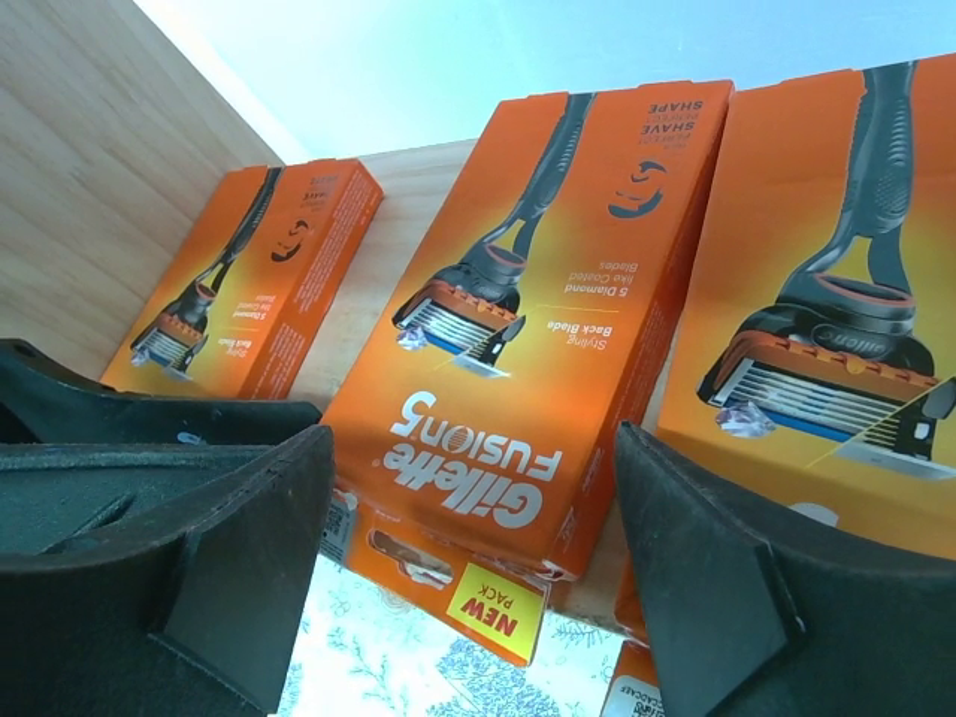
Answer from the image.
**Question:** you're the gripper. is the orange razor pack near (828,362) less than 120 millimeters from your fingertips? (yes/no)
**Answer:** Yes.

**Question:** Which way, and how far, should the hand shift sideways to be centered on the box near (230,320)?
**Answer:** Left 112 millimeters.

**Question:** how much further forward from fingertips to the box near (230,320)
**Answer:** 105 millimeters.

